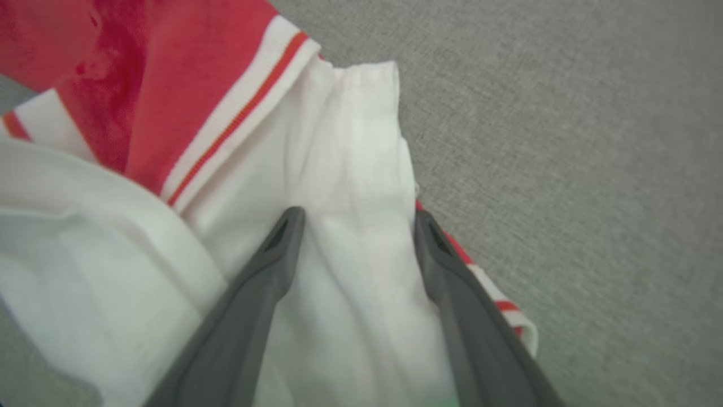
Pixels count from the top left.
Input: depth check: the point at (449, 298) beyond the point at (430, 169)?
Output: no
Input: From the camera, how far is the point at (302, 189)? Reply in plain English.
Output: It's 0.101 metres away.
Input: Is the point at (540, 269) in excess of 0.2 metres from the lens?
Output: no
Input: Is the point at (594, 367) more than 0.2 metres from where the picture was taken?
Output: no
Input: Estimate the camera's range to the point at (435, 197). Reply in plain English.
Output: About 0.098 metres from the camera.
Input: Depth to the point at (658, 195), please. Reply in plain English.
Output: The point at (658, 195) sits about 0.100 metres away.
